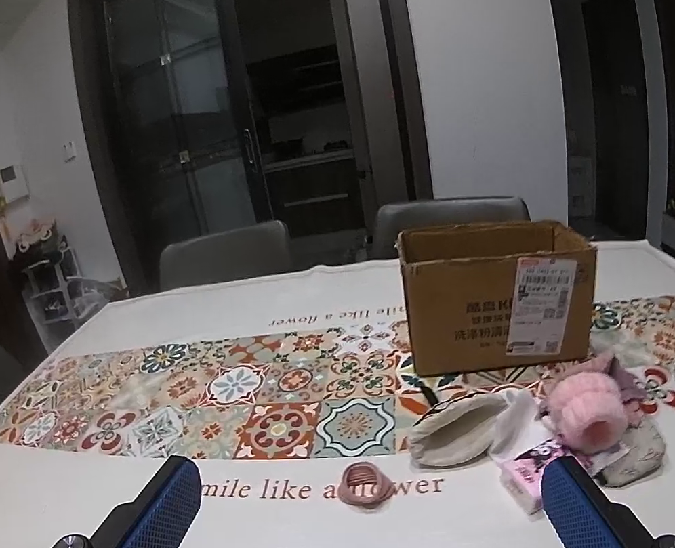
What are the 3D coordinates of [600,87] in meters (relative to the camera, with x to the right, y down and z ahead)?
(2.164, -1.712, 2.793)

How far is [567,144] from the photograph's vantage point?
336.0 cm

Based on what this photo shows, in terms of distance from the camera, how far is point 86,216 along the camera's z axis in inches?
73.16

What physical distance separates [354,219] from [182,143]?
1980mm

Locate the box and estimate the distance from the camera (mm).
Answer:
(498,304), 445 mm

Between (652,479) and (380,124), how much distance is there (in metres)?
1.682

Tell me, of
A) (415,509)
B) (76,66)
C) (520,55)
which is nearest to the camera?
(415,509)

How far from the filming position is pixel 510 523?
0.277m

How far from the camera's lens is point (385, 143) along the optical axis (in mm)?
1746

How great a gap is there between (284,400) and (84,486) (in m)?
0.290

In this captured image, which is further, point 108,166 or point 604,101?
point 604,101

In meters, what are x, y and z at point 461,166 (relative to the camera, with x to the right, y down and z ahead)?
(0.482, -0.440, 1.581)

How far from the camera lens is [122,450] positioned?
17.94 inches

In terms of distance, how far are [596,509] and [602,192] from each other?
12.759 ft

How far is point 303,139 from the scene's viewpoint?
3.749 meters

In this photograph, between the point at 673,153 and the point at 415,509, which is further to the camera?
the point at 673,153

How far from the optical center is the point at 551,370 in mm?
456

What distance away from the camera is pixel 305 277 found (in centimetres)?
91.2
